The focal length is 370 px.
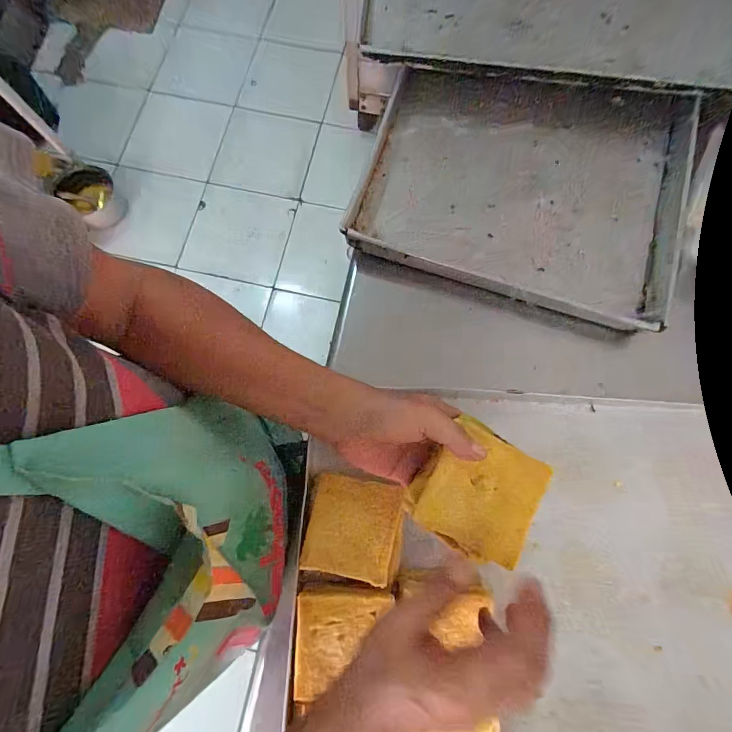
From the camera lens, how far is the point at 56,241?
0.226m

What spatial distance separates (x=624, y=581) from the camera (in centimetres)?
39.2

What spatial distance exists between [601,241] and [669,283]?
9.6cm

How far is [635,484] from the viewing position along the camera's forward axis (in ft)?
1.353

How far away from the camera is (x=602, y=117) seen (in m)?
0.522

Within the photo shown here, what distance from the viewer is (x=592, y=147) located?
1.715ft

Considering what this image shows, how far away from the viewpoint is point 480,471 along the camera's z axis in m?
0.315

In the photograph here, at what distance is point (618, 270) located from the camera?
0.479m

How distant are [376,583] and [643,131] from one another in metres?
0.675

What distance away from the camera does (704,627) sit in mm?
381

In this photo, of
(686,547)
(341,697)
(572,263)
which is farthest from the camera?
(572,263)

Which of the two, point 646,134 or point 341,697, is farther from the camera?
point 646,134

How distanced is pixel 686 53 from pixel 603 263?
43.4 centimetres

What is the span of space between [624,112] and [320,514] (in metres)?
0.668

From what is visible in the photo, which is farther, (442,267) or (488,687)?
(442,267)

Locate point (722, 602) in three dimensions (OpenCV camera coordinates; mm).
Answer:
(373, 247, 385)

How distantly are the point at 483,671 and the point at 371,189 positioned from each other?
1.675 feet

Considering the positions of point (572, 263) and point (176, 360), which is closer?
point (176, 360)

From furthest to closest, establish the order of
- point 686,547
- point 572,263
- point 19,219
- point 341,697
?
point 572,263 → point 686,547 → point 341,697 → point 19,219

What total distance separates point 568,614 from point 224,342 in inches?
17.37

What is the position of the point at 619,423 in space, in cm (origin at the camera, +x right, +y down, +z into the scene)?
(29.0, 6.6, 42.1)

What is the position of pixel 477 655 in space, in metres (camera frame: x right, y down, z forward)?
(0.069, 0.180, 0.228)

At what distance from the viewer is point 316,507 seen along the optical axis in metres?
0.383
